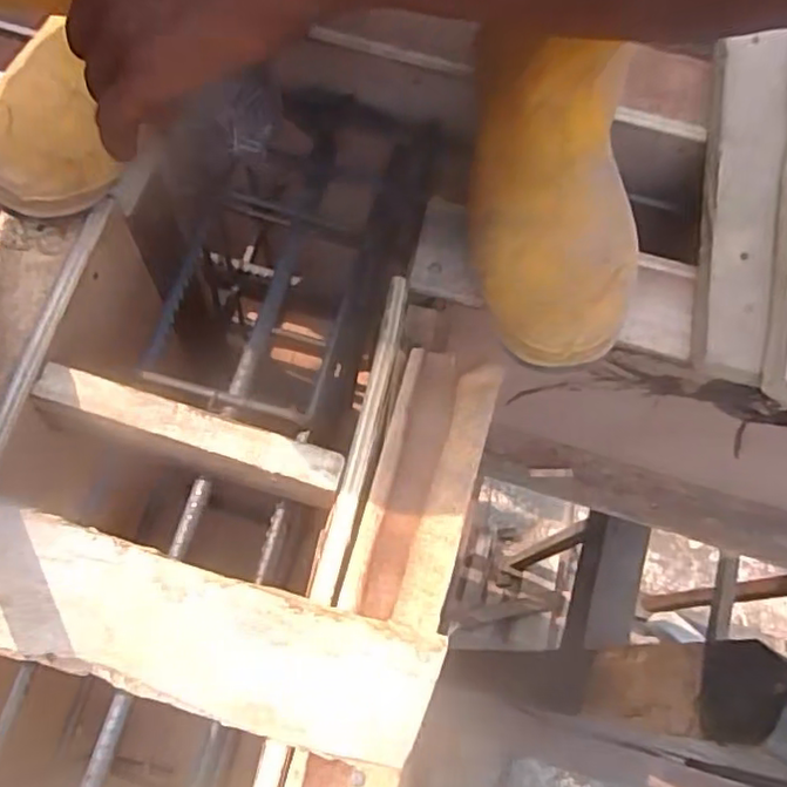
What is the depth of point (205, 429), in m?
0.441
